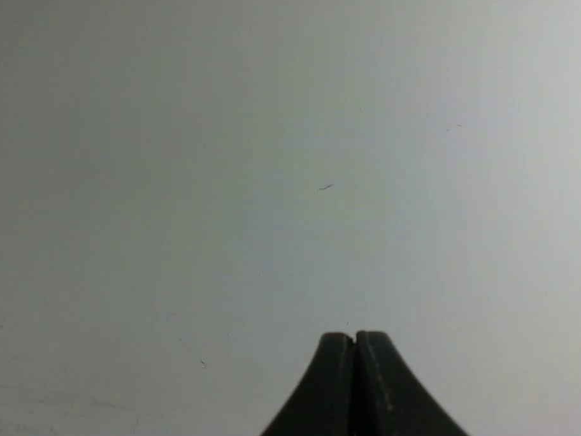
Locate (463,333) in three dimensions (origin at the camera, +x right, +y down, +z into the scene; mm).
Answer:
(133, 89, 435)

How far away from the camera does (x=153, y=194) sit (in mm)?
416

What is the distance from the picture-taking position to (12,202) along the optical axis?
412 millimetres

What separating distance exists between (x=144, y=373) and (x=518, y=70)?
1.154 ft

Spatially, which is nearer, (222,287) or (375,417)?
(375,417)

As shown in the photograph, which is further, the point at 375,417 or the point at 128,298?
the point at 128,298

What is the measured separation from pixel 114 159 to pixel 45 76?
2.76 inches

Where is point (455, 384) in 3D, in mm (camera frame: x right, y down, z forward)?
(127, 129, 437)

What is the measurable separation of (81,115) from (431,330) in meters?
0.29

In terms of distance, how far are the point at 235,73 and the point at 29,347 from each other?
0.781 ft

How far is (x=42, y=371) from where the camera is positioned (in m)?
0.42

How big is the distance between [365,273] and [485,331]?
106mm

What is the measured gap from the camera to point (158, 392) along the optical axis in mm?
424

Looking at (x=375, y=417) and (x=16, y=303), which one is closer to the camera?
(x=375, y=417)

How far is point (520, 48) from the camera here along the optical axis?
42.1cm

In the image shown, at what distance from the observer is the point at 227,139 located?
0.42m

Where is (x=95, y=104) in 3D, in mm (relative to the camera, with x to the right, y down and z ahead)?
(-133, -77, 410)

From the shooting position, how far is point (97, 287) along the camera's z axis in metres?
0.42

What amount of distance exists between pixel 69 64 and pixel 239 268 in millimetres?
180

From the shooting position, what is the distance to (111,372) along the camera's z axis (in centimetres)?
42.3

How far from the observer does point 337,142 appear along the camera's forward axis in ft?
1.38
